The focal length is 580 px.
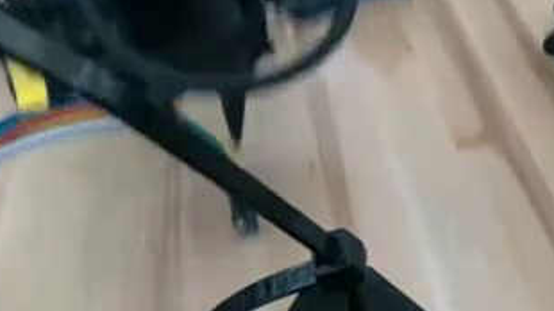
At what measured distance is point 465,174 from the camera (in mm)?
358

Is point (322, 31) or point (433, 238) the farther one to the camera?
point (322, 31)

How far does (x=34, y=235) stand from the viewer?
1.234ft

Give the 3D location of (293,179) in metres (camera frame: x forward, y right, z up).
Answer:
(0.375, 0.011, -0.016)

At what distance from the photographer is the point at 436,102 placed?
40.1cm

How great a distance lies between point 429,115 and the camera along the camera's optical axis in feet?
1.295

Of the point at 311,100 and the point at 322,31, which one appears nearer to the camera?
the point at 311,100

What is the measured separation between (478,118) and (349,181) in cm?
10.0

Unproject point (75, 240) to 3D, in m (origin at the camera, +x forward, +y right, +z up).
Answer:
(0.369, -0.127, -0.054)

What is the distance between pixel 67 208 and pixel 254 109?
0.477 feet

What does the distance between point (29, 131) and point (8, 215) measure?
7.9cm

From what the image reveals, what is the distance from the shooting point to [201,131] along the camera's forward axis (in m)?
0.408

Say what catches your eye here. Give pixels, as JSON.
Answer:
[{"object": "black zip tie", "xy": [179, 142]}]

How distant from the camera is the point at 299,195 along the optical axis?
36.6 cm

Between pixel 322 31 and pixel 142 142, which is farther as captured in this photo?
pixel 322 31

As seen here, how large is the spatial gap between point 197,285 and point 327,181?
0.344ft

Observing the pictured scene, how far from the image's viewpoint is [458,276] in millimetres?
312

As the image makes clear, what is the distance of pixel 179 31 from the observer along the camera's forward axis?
250 mm
